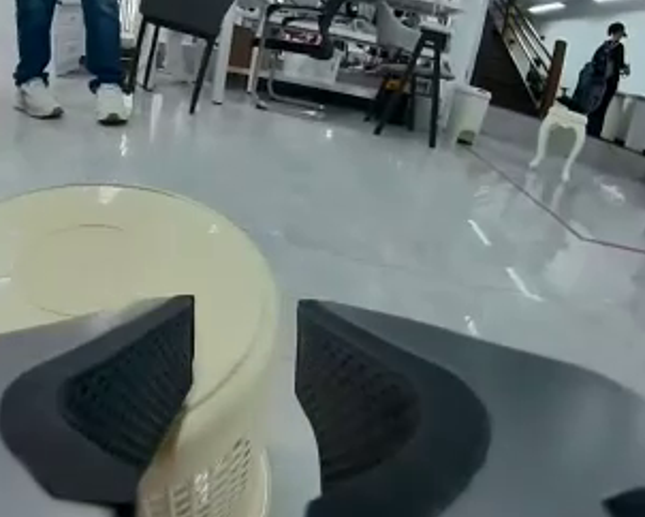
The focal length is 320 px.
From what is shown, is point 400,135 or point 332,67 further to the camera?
point 332,67

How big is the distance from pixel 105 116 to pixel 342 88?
1922 millimetres

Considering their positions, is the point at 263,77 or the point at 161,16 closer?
the point at 161,16

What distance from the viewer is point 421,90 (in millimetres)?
2135

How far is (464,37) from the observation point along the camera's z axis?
2.404 metres

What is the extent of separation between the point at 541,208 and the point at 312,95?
211.9 cm

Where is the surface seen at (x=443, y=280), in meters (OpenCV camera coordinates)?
(0.249, 0.053, 0.701)

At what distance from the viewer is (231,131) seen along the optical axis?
1266 mm

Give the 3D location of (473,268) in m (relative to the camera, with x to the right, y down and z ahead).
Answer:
(0.349, 0.035, 0.773)

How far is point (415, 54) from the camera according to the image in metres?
1.544

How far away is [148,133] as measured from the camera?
1.013m

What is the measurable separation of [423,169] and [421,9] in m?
1.880

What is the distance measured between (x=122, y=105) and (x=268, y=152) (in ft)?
2.113

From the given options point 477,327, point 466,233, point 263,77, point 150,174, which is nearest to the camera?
point 477,327

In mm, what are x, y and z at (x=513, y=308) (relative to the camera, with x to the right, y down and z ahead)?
(388, 118, 670)

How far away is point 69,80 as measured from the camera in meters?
1.479

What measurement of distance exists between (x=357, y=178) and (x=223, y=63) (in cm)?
114.9

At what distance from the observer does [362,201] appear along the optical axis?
3.115ft

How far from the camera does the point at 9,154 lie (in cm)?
60.3

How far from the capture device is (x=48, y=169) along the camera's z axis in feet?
2.016

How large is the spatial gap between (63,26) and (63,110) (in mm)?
1075

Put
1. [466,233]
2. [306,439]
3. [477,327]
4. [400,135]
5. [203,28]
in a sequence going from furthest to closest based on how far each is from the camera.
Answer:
[400,135] > [203,28] > [466,233] > [477,327] > [306,439]

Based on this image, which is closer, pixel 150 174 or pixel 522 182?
pixel 150 174
